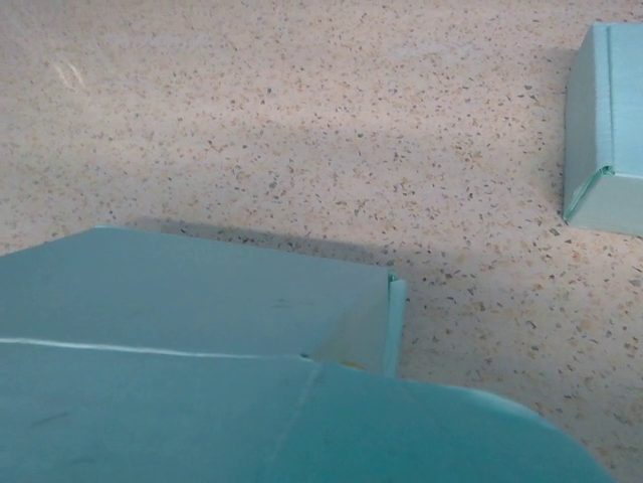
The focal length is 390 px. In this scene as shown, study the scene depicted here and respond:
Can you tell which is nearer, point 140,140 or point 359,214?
point 359,214

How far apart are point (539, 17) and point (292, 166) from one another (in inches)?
8.25

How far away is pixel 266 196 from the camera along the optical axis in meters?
0.232

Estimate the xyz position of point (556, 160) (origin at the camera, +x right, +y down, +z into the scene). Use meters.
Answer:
(0.130, -0.047, 0.217)

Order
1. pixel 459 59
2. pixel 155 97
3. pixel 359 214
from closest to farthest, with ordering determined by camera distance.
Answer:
pixel 359 214, pixel 459 59, pixel 155 97

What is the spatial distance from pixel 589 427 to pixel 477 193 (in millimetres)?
118

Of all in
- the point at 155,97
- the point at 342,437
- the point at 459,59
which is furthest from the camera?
the point at 155,97

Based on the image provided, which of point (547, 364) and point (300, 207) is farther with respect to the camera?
point (300, 207)

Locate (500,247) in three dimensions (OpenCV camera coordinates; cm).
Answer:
(8.9, 0.1, 19.6)

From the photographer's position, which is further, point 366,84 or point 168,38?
point 168,38

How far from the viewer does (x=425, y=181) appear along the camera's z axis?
0.222m

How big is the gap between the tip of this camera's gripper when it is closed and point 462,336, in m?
0.105

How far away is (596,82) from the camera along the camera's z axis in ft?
0.612

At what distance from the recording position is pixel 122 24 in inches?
13.73

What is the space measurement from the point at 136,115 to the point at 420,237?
0.223 meters

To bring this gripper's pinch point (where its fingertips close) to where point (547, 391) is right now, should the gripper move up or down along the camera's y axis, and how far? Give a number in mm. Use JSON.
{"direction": "down", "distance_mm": 26}

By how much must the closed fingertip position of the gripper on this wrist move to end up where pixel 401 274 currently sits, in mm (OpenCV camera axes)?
(38, -20, 104)

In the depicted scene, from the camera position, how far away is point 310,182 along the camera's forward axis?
0.233 meters

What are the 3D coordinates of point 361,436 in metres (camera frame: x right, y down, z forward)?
(0.006, 0.031, 0.063)

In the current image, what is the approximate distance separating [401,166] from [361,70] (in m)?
0.091

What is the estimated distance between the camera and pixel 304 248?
21.1 cm

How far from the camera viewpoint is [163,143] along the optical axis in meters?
0.267

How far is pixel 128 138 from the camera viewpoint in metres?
0.274

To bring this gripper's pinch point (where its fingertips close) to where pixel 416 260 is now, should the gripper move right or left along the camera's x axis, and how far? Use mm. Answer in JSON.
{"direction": "right", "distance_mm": 46}

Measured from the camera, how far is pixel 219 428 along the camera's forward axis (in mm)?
65

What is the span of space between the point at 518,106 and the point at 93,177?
0.276 m

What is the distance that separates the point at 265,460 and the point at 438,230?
168 millimetres
